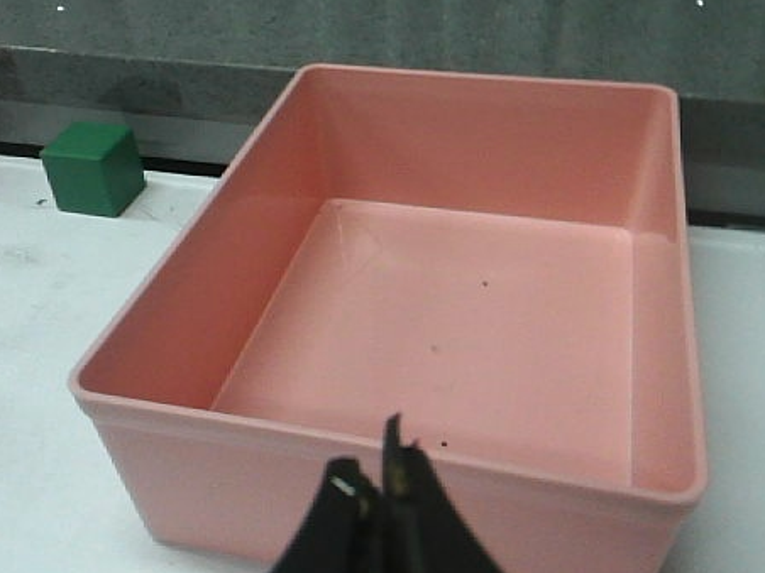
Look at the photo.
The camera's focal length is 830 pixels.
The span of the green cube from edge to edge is 2.5 inches.
